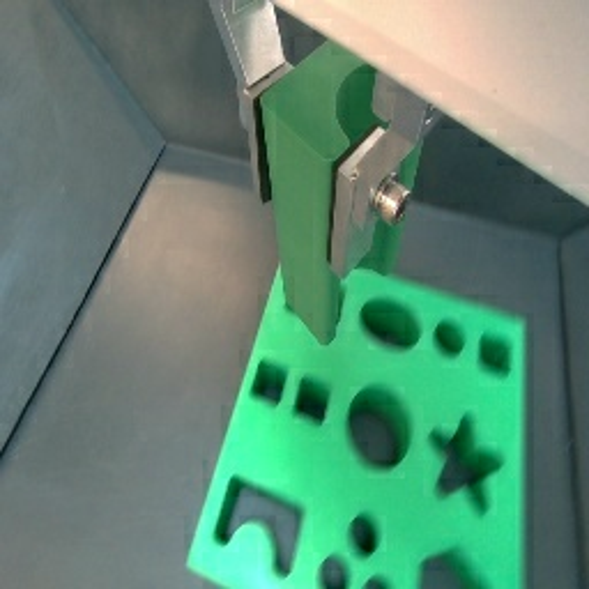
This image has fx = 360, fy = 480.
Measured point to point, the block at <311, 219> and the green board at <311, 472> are 20 centimeters apart.
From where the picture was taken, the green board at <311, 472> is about 28 centimeters away.
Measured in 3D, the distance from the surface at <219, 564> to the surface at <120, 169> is 37 centimeters.
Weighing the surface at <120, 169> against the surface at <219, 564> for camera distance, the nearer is the surface at <219, 564>.
